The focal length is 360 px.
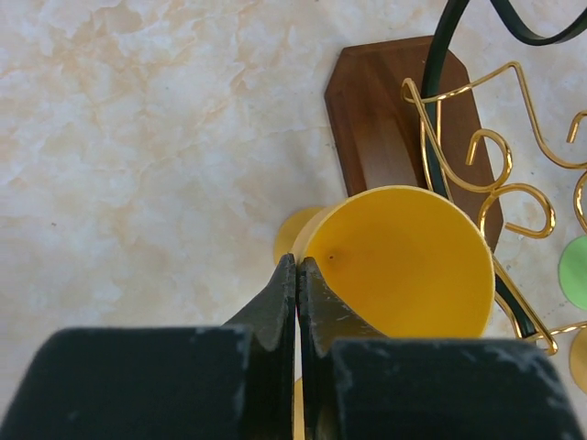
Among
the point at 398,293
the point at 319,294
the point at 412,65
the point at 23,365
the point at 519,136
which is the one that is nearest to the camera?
the point at 319,294

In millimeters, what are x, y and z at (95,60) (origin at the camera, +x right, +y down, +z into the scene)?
(-161, -127, 282)

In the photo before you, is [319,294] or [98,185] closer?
[319,294]

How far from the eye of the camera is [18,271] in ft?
0.874

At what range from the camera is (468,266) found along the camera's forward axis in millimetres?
152

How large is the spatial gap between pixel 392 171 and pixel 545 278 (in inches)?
7.54

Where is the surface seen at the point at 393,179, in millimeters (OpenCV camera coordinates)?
(81, -35, 305)

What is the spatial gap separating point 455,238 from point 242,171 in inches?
7.52

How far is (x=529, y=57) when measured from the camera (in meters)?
0.352

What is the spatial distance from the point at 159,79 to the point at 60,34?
0.263ft

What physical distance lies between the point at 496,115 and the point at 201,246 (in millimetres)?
301

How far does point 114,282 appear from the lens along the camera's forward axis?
0.910 feet

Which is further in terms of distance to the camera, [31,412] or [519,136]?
[519,136]

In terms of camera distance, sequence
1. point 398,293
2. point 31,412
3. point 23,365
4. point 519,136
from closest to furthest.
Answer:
point 31,412 < point 398,293 < point 23,365 < point 519,136

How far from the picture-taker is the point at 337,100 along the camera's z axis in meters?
0.305

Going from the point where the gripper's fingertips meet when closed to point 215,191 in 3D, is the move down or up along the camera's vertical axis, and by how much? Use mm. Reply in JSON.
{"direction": "up", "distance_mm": 43}

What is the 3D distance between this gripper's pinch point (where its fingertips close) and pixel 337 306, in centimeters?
5.7

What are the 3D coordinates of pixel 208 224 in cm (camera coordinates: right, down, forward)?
(-7.3, 0.3, 29.2)

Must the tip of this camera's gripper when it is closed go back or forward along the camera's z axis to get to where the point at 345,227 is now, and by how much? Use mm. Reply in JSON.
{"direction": "forward", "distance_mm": 29}

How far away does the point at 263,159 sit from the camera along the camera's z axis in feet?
0.989

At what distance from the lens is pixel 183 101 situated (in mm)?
292

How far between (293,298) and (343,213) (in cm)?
6.6

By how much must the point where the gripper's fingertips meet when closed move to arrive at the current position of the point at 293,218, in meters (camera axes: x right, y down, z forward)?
(-0.005, -0.021, 0.153)

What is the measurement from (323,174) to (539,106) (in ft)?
0.764

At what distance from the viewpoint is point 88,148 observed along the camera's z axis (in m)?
0.278

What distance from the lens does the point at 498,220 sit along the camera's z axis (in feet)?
1.076

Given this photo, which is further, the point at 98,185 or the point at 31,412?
the point at 98,185
